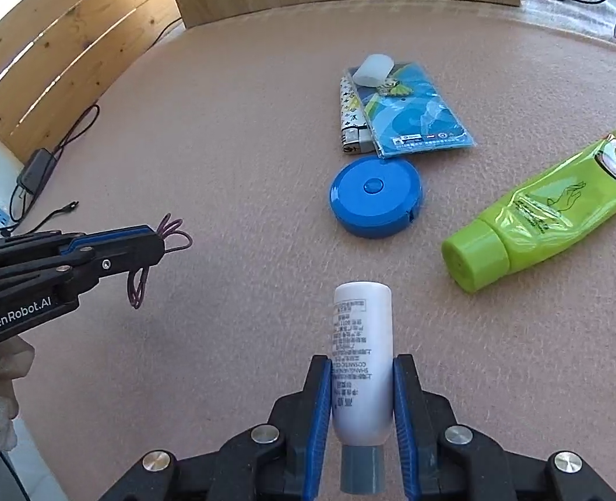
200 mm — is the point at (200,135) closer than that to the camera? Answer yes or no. No.
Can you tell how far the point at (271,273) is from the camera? Approximately 199 mm.
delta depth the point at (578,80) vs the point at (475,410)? Approximately 65 mm.
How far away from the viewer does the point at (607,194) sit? Approximately 135 mm.
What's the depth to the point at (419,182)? Approximately 179 mm.
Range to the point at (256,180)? Approximately 243 mm.
